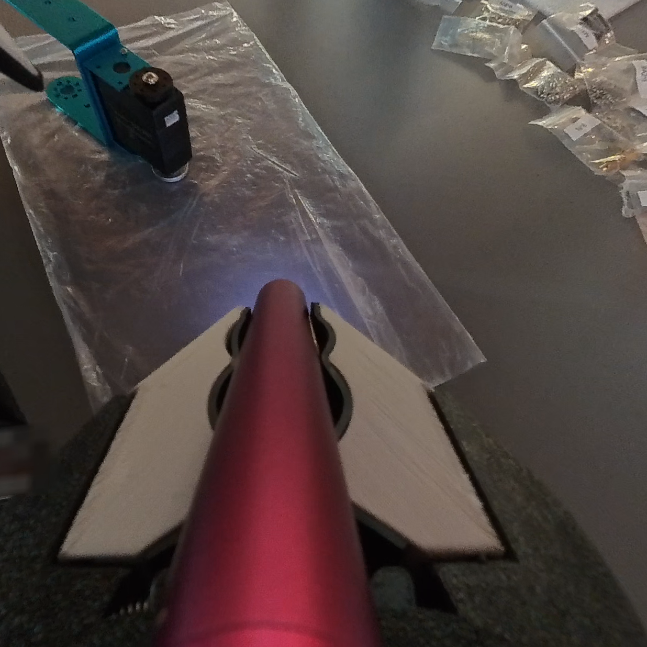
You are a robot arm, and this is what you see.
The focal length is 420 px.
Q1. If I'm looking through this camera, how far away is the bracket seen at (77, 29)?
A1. I'd estimate 199 millimetres.

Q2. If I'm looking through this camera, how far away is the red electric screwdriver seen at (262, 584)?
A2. I'd estimate 43 millimetres.

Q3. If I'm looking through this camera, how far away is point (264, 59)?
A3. I'd estimate 293 millimetres.

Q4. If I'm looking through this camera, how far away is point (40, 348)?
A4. I'd estimate 181 millimetres.

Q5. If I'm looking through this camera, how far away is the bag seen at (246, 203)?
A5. I'd estimate 235 millimetres.

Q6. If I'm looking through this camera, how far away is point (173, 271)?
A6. I'd estimate 209 millimetres.

